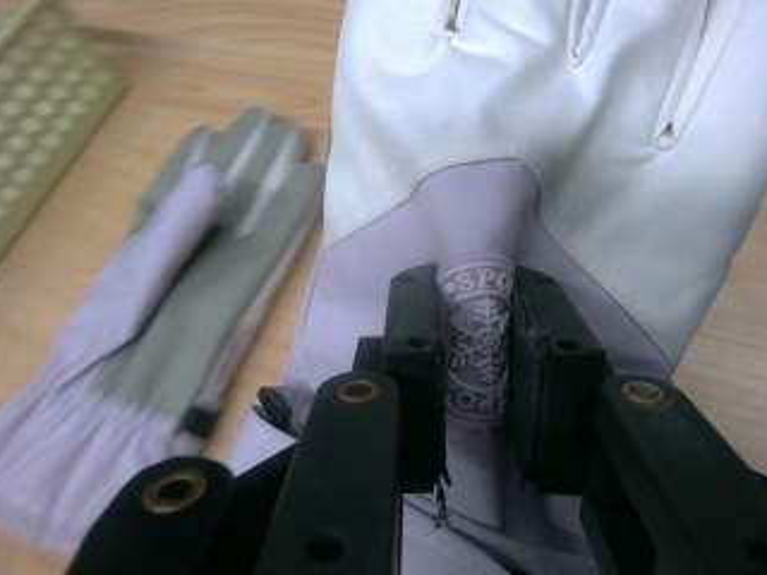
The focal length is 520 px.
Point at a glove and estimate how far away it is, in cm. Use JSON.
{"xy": [113, 413], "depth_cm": 24.0}
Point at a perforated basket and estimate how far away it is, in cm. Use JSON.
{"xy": [15, 82], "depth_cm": 32.5}
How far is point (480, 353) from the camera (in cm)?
9.4
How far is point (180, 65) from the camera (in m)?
0.396
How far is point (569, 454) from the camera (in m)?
0.079
